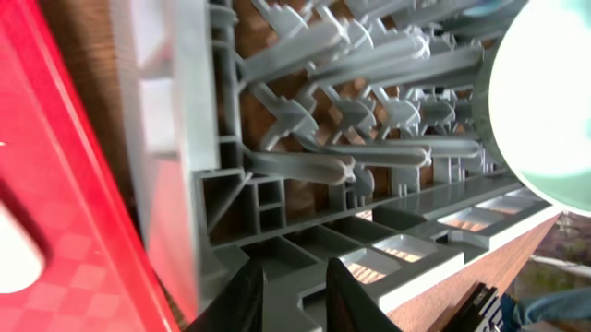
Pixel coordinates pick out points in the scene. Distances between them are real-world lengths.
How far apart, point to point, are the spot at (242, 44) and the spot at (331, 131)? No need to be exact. 3 inches.
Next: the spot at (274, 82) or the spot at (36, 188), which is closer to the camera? The spot at (36, 188).
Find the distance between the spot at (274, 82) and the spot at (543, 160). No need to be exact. 6 inches.
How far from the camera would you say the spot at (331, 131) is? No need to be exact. 8 inches.
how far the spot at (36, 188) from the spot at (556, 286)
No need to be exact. 109 inches.
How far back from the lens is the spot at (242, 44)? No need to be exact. 7 inches.
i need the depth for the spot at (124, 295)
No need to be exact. 6 inches.
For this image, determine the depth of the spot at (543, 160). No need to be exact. 7 inches.
